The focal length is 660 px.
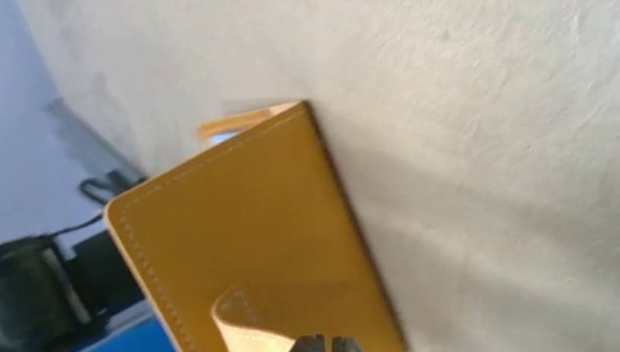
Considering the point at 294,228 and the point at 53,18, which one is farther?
the point at 53,18

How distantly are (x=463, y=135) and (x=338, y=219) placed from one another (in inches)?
2.91

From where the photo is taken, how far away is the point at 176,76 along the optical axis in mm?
335

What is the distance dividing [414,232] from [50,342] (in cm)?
33.6

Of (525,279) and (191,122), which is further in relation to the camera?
(191,122)

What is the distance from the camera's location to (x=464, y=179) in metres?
0.170

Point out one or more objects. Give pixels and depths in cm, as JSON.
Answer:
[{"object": "raised cover", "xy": [261, 231], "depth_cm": 21.2}]

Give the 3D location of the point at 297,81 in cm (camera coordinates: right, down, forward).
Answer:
(-0.4, -3.1, 22.6)

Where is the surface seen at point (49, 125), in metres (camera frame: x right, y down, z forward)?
(-0.285, -0.054, 0.742)

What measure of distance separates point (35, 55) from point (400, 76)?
0.624 metres

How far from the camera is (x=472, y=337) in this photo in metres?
0.203

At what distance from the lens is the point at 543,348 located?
0.563ft

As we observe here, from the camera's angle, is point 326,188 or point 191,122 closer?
point 326,188

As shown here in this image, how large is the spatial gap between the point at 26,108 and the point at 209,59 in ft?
1.674

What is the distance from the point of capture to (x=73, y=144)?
2.316 feet

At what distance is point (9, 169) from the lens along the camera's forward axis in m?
0.733

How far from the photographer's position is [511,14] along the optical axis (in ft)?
0.438

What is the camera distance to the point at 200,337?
203 mm
